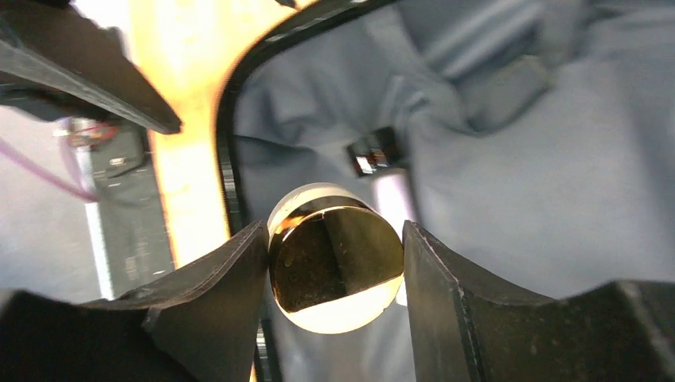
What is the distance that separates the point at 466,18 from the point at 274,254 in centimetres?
21.7

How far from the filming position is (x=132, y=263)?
0.44 m

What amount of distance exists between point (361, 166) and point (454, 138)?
7.9 cm

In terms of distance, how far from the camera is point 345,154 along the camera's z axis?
320 mm

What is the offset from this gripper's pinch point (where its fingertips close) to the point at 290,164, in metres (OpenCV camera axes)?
(-0.034, -0.041, 0.163)

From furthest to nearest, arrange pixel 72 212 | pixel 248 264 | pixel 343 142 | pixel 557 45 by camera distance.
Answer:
pixel 72 212, pixel 343 142, pixel 557 45, pixel 248 264

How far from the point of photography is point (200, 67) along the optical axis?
0.42 m

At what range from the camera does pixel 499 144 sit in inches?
10.62

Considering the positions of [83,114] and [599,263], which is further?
[83,114]

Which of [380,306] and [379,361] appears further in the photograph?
[379,361]

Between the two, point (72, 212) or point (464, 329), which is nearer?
point (464, 329)

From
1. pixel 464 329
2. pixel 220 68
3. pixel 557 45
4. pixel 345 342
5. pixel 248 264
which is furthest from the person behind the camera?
pixel 220 68

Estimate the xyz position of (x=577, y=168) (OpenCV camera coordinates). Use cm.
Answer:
(17.9, -1.5, 24.9)

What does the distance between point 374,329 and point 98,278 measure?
39.6 cm

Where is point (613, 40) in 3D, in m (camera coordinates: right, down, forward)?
(0.199, -0.105, 0.241)

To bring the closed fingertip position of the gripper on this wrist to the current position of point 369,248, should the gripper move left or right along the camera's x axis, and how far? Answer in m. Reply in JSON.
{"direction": "right", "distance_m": 0.020}

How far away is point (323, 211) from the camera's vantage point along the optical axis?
12.5 cm

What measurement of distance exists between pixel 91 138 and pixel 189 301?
515 mm

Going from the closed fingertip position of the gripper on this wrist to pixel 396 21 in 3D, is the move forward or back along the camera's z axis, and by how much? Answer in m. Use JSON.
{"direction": "forward", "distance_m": 0.078}

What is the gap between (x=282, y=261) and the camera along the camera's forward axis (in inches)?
4.94

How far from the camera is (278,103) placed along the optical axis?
0.944 ft

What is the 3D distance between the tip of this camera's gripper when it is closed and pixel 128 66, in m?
0.12

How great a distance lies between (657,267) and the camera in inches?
9.08

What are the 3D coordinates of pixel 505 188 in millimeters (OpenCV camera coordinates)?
(137, -1, 273)

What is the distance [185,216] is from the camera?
418 mm

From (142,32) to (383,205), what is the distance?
0.40 m
